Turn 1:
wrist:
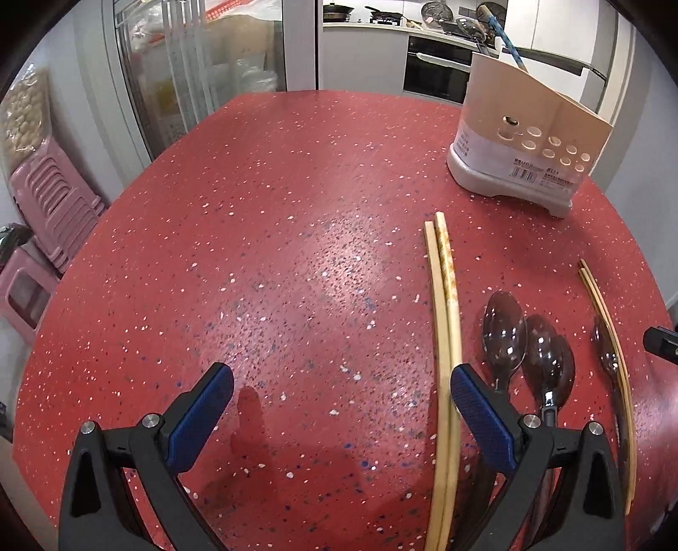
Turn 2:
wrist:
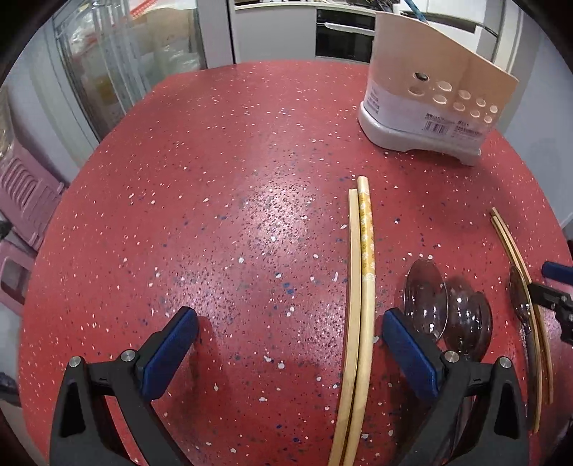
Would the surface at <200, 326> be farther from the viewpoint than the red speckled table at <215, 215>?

no

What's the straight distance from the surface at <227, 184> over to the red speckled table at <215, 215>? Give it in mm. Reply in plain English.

Roughly 30 millimeters.

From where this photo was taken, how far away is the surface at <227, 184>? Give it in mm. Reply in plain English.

Somewhere near 161 millimeters.

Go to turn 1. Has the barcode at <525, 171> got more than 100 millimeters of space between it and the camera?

yes

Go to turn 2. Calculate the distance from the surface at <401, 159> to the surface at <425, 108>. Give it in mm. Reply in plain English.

Best guess: 58 millimeters.

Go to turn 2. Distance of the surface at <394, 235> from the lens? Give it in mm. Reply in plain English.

Maybe 137 millimeters.

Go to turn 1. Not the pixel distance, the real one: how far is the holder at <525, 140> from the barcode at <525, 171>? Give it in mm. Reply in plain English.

Looks like 34 millimeters.

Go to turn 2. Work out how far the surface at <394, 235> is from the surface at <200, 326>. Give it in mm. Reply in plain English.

Approximately 134 millimeters.

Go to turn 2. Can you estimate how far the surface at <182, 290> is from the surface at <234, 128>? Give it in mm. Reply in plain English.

171 millimeters or so.

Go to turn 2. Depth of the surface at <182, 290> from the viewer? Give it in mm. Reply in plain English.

I'd estimate 121 millimeters.

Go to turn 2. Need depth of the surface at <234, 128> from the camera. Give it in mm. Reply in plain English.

203 millimeters.

